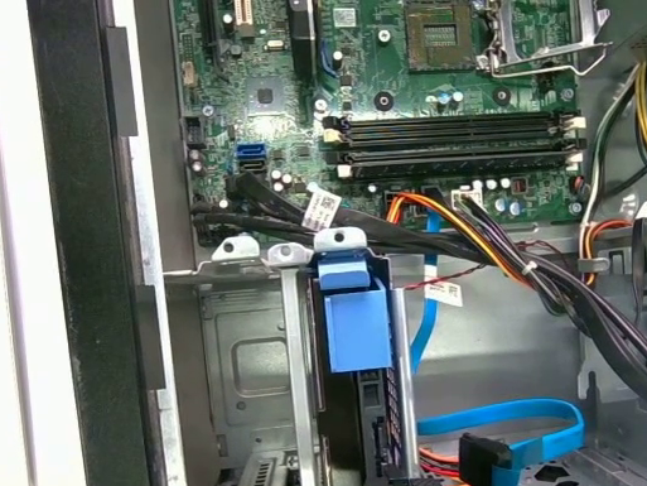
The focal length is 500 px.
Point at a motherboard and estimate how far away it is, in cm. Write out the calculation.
Pixel: (363, 101)
Opposite edges: (183, 111), (577, 111)
Apparent size = 577 - 183 = 394 px
Physical size: about 23.8 cm
Distance = focal length * physical size / apparent size = 500 * 23.8 / 394 = 30.2 cm
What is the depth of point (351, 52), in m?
0.30
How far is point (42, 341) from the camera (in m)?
0.31
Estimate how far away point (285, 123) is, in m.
0.30
